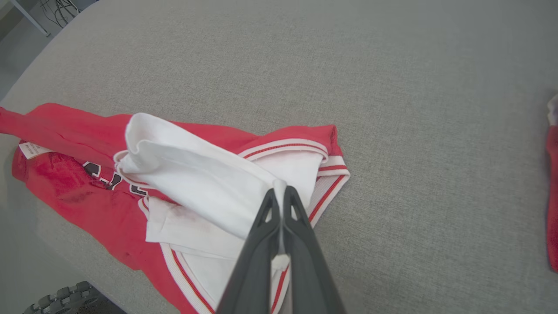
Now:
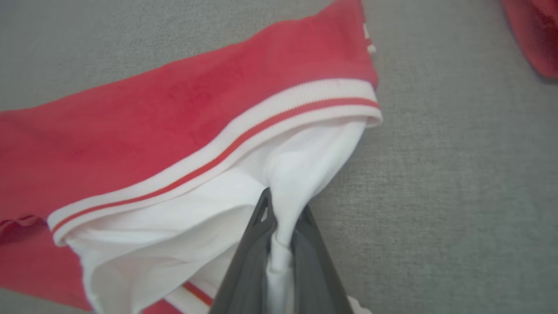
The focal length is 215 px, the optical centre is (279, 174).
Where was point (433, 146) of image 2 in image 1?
[458, 289]
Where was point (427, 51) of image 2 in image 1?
[479, 216]
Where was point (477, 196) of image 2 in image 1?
out of view
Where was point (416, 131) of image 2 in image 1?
[451, 274]
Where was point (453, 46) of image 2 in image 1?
[499, 219]
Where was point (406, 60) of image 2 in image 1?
[462, 218]
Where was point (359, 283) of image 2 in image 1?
out of view
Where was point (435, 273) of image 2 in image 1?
out of view
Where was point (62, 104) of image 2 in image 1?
hidden
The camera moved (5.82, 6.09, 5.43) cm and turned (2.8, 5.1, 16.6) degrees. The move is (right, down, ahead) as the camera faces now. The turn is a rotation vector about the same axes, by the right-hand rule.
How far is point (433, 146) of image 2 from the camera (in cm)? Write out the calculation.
Same point in image 1: (458, 289)
Lens distortion: too large to triangulate
Depth by eye ≈ 9.5 cm
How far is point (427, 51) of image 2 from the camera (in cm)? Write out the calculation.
Same point in image 1: (479, 216)
Lens distortion: too large to triangulate
Depth by eye ≈ 10.9 cm
